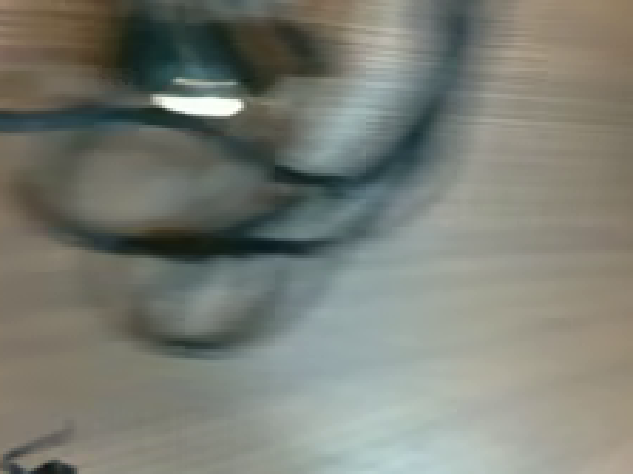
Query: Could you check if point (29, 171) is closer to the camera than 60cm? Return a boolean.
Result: True
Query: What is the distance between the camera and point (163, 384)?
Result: 32.5cm.
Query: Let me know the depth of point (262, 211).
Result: 33.5cm.
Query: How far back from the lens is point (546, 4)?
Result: 40.7cm.
